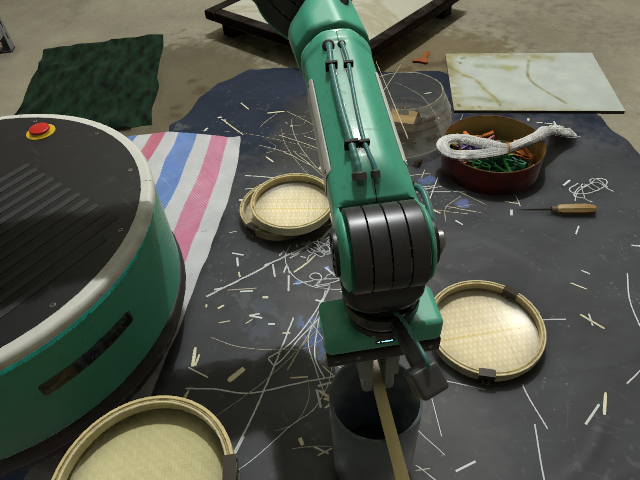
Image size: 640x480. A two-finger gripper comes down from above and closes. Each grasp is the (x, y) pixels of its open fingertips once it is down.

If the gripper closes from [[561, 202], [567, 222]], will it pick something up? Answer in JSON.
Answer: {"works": true}

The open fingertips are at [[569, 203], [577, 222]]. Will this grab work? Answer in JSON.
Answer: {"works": true}

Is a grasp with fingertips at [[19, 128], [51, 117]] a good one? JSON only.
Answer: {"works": false, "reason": "misses"}

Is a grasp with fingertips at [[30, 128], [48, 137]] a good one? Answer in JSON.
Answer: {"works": true}

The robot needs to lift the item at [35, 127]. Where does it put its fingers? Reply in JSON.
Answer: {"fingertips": [[23, 137], [56, 126]]}

